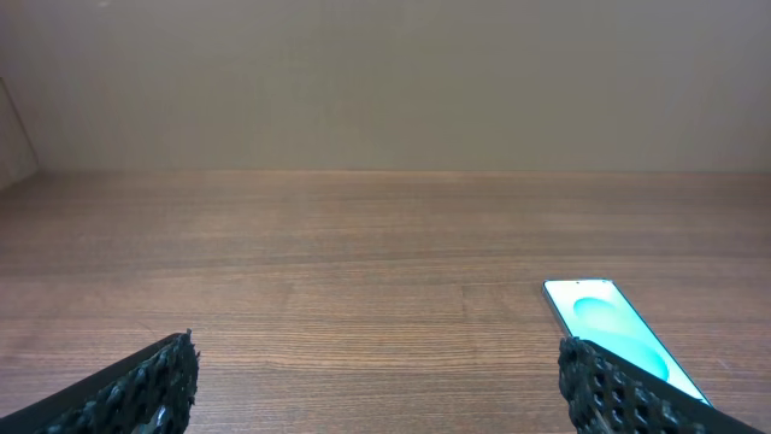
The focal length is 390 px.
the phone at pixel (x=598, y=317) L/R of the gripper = right
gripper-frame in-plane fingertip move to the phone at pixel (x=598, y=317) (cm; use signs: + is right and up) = [18.5, -15.4]
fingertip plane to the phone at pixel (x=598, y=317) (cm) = 19.5
